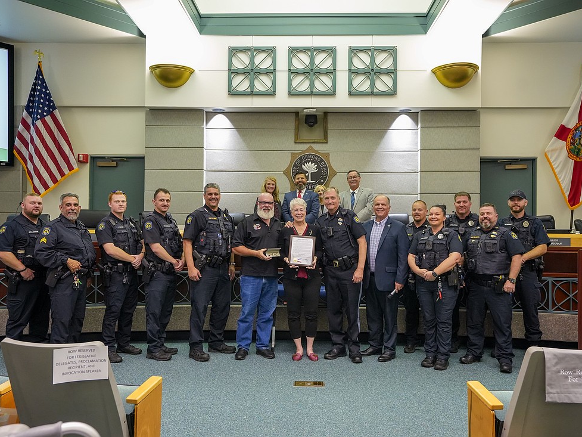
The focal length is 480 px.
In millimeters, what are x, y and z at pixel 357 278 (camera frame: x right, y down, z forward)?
(639, 576, 4611)

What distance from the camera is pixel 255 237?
187 inches

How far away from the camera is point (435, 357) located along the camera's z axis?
178 inches

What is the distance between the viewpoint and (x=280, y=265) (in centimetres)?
518

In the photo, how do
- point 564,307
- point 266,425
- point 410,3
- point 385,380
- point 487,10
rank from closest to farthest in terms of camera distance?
point 266,425 → point 385,380 → point 564,307 → point 487,10 → point 410,3

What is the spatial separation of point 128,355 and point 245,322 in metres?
1.19

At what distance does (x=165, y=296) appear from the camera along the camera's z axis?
4.82 metres

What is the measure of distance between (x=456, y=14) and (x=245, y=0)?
3364 millimetres

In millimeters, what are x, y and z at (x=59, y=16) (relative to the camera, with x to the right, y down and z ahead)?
(-3441, -2990, 7200)

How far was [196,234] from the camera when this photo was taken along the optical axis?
4708mm

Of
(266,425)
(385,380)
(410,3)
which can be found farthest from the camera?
(410,3)

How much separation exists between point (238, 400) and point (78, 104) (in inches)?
262

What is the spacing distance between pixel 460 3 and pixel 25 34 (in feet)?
22.1

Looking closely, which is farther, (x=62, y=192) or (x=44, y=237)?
(x=62, y=192)

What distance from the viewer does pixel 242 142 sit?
823 centimetres

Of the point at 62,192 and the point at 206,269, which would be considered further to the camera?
the point at 62,192

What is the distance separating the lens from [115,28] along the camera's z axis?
766 centimetres

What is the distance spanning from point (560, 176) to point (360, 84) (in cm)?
370

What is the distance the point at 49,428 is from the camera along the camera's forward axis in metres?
1.04

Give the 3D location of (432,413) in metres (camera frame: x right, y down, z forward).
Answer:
(0.97, 1.33, 3.29)

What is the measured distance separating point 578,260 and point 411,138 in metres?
5.40

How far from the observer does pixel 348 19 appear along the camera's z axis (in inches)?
307
